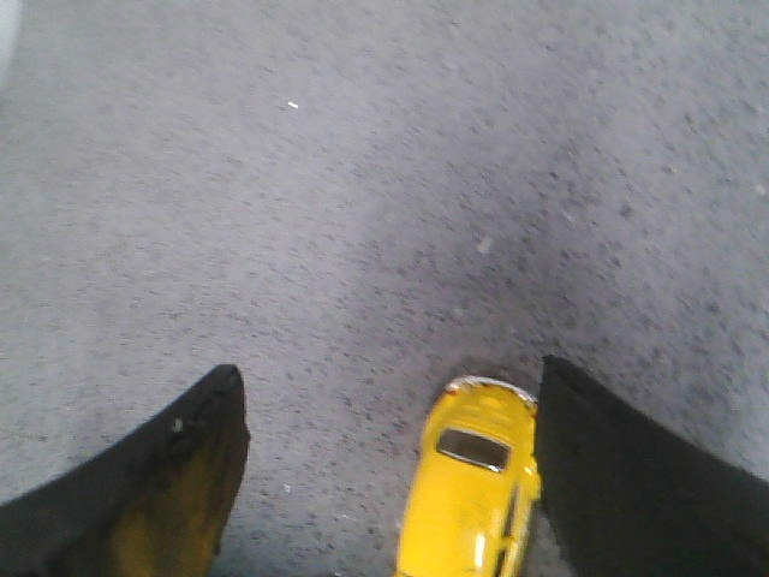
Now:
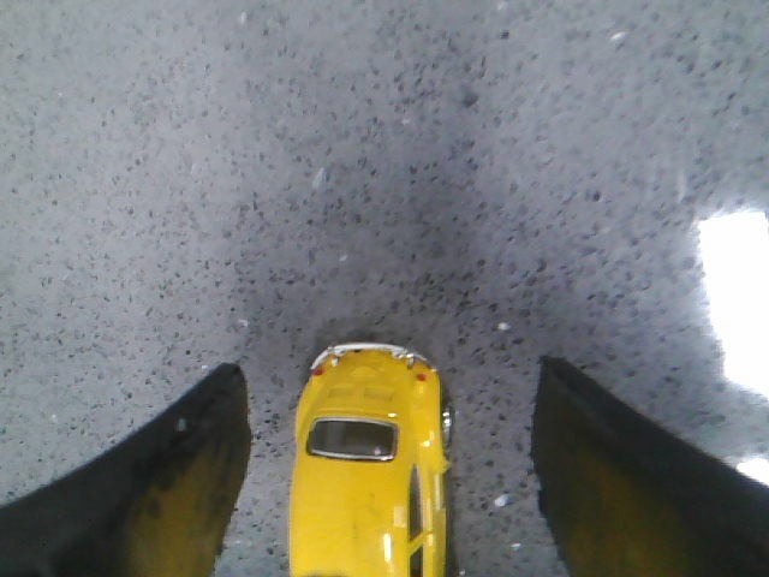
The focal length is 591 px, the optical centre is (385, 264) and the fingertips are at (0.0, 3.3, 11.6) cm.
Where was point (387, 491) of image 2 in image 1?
[493, 495]
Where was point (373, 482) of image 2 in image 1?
[484, 485]
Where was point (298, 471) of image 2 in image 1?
[424, 464]
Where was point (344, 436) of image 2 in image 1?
[467, 445]
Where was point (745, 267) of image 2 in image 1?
out of view
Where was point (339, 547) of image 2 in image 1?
[447, 527]
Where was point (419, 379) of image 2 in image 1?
[533, 418]
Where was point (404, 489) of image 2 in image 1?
[505, 498]
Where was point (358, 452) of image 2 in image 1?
[477, 459]
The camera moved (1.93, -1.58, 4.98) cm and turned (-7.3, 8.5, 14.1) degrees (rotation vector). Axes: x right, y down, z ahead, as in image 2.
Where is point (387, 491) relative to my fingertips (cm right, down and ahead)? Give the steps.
In image 1: (493, 495)
Lens distortion: small
With the camera's turn undone = (493, 495) rotated by (7.3, -8.5, -14.1) degrees = (443, 388)
Shift in y = 388 - 491 = -103 px
Pixels from centre = 388 - 264 = 124 px
Depth = (focal length * move down - pixels from centre * move ahead) / shift = (591 * (-1.58) - 124 * 4.98) / (-103) = (-933.78 - 617.52) / (-103) = -1551.3 / (-103) = 15.1 cm
Right of the camera = (x - centre x) * depth / focal length = (387 - 385) * 15.1 / 591 = 0.1 cm
Down from the camera = (y - centre y) * depth / focal length = (491 - 264) * 15.1 / 591 = 5.8 cm
From the fingertips = (right, down, depth) - fingertips = (0.1, 5.8, 15.1) - (0.0, 3.3, 11.6) = (0.1, 2.5, 3.5) cm
Would the fingertips close on that exact spot? no
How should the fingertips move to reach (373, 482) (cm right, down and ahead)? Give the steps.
In image 1: (484, 485)
Lens distortion: small
With the camera's turn undone = (484, 485) rotated by (7.3, -8.5, -14.1) degrees = (433, 382)
Shift in y = 382 - 482 = -100 px
Pixels from centre = 382 - 264 = 118 px
Depth = (focal length * move down - pixels from centre * move ahead) / shift = (591 * (-1.58) - 118 * 4.98) / (-100) = (-933.78 - 587.64) / (-100) = -1521.42 / (-100) = 15.2 cm
Right of the camera = (x - centre x) * depth / focal length = (373 - 385) * 15.2 / 591 = -0.3 cm
Down from the camera = (y - centre y) * depth / focal length = (482 - 264) * 15.2 / 591 = 5.6 cm
From the fingertips = (right, down, depth) - fingertips = (-0.3, 5.6, 15.2) - (0.0, 3.3, 11.6) = (-0.3, 2.3, 3.6) cm
Would the fingertips close on that exact spot? no
